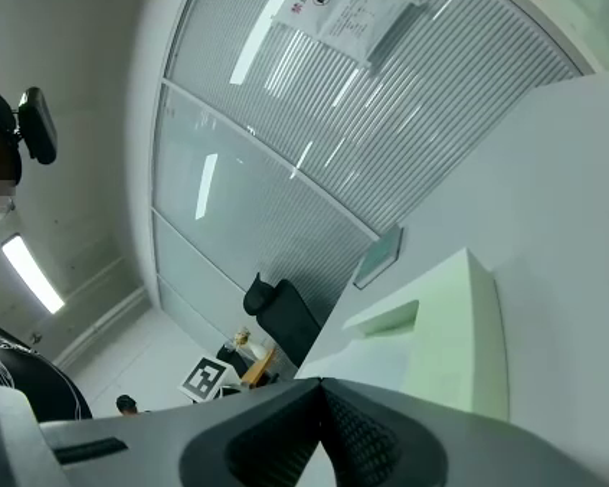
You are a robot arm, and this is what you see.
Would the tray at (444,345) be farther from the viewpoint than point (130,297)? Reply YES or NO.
NO
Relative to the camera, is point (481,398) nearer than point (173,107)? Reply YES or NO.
YES
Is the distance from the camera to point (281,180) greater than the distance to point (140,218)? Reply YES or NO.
NO
